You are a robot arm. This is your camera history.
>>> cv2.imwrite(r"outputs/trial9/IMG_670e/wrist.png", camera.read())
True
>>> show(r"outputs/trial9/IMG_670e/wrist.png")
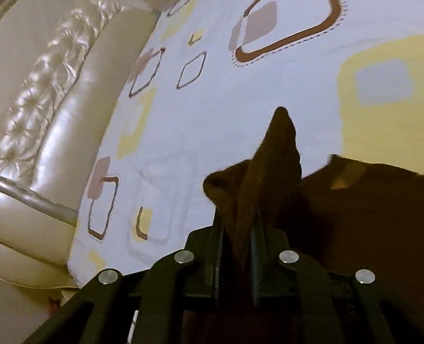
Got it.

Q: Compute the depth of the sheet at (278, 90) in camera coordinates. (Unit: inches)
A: 12.2 inches
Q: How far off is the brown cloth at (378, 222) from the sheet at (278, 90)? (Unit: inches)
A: 8.7 inches
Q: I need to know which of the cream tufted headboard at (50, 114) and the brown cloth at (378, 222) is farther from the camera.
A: The cream tufted headboard
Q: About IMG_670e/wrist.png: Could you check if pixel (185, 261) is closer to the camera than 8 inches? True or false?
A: True
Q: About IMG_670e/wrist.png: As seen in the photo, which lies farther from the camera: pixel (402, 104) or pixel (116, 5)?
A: Pixel (116, 5)
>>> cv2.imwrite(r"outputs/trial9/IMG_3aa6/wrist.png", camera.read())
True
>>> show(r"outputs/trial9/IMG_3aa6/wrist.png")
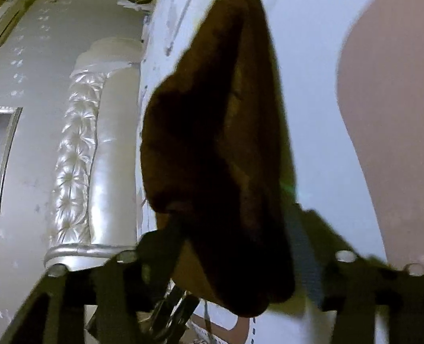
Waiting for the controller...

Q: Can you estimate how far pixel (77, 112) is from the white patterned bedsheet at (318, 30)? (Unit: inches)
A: 62.5 inches
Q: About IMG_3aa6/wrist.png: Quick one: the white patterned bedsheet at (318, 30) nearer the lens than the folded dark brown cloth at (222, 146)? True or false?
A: True
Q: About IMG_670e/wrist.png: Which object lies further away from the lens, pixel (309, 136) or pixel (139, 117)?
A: Pixel (139, 117)
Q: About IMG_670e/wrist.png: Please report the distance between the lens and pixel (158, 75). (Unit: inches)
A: 29.6 inches
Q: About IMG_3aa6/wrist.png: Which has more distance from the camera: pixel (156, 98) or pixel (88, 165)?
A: Pixel (88, 165)
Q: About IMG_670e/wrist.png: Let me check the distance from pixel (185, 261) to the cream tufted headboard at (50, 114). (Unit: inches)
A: 44.3 inches
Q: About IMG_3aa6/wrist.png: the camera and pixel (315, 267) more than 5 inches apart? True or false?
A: False
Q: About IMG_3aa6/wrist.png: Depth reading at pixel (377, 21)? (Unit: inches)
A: 2.7 inches
